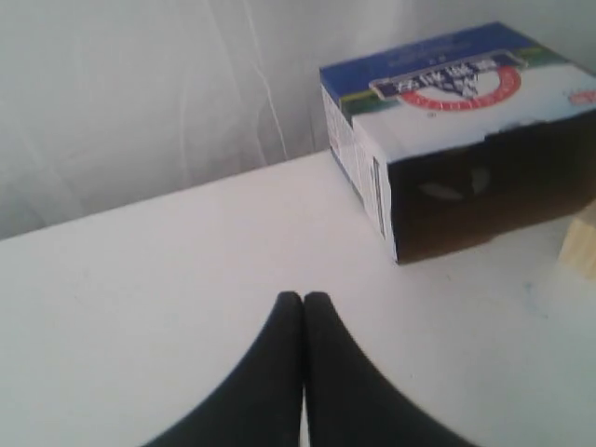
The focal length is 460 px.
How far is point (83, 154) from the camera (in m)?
0.62
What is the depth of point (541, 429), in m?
0.34
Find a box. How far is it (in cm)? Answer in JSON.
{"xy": [462, 132], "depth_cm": 40.5}
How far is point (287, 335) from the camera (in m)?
0.09
